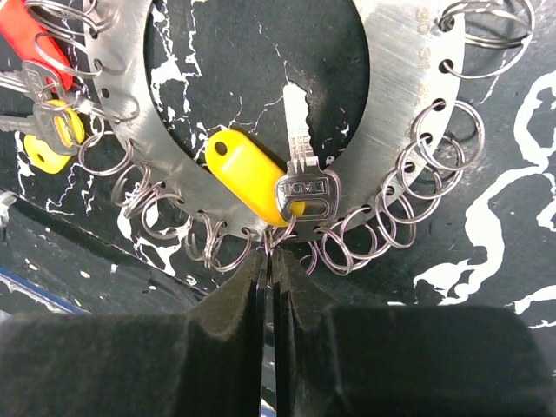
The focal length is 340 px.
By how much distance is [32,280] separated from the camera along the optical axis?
0.797ft

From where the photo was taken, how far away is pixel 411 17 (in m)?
0.103

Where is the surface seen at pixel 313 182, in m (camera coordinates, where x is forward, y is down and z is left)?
(0.130, -0.011, -0.013)

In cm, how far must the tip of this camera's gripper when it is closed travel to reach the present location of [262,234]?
0.8

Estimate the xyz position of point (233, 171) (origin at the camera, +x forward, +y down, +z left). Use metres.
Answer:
(0.137, -0.016, 0.018)

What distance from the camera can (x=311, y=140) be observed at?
0.131 m

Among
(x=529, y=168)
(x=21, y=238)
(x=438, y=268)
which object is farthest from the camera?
(x=21, y=238)

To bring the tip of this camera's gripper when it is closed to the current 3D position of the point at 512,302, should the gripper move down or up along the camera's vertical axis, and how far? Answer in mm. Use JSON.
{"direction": "down", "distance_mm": 21}

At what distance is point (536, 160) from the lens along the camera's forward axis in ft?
0.369

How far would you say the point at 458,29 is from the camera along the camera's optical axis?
101mm

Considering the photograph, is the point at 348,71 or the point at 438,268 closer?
the point at 348,71

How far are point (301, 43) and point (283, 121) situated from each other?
0.091 ft

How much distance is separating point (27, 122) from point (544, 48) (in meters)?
0.209

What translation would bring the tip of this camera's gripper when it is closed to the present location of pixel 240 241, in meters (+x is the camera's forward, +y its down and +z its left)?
(0.016, -0.003, 0.010)

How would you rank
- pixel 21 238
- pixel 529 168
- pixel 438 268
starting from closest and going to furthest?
pixel 529 168
pixel 438 268
pixel 21 238

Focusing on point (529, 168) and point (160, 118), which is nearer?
point (529, 168)

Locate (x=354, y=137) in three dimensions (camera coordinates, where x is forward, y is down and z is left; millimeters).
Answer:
(125, -27, -28)

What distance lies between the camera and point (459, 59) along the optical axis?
10.3 centimetres

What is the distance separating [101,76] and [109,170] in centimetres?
4.4

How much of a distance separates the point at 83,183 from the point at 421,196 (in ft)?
0.536

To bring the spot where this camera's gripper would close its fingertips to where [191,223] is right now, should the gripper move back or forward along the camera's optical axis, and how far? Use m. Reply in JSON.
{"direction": "forward", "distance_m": 0.020}

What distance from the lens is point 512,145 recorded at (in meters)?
0.112

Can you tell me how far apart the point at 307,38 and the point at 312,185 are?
0.051m

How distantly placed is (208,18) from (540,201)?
0.438 feet

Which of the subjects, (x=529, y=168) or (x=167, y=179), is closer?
(x=529, y=168)

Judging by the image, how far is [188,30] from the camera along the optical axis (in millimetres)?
124

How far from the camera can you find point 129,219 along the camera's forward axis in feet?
0.591
